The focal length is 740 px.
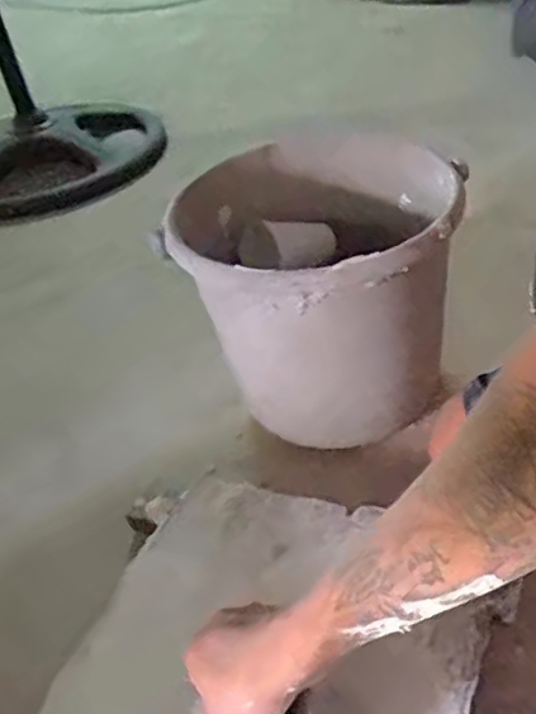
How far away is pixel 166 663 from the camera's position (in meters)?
0.60

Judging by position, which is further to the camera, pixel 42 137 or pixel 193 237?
pixel 42 137

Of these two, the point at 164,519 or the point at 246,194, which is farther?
the point at 246,194

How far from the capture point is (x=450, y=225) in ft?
2.07

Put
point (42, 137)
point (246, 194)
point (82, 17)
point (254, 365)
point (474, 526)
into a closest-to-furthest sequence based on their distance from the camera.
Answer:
1. point (474, 526)
2. point (254, 365)
3. point (246, 194)
4. point (42, 137)
5. point (82, 17)

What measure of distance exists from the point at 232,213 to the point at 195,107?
32.63 inches

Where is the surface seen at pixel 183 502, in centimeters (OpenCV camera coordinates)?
(-7.6, 13.5, 71.0)

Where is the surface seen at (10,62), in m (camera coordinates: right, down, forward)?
(-0.620, -0.720, 1.872)

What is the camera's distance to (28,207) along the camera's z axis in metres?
1.33

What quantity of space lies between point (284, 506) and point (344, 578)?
0.935 feet

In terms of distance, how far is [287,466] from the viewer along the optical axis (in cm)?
77.6

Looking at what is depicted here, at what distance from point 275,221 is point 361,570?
0.48 m

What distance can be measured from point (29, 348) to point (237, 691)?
80.9 cm

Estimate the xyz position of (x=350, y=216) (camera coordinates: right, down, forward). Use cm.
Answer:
(9.4, -16.0, 82.4)

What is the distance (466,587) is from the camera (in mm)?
377

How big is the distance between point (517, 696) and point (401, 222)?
0.51 meters

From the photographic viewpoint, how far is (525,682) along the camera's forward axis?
56.1 cm

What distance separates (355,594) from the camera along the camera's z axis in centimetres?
39.8

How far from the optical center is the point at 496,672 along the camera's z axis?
56.9cm

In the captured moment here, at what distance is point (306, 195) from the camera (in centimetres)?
80.1

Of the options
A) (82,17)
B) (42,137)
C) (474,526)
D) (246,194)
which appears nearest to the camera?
(474,526)

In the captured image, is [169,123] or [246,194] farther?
[169,123]

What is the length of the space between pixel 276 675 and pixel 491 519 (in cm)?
15.4
